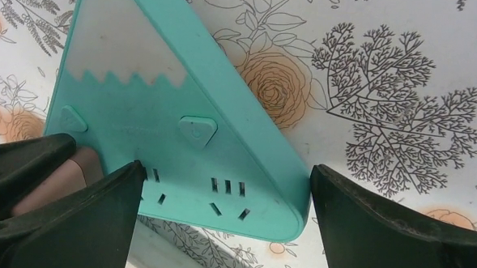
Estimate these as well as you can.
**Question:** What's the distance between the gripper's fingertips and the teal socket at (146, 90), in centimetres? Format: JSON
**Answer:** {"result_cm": 5.2}

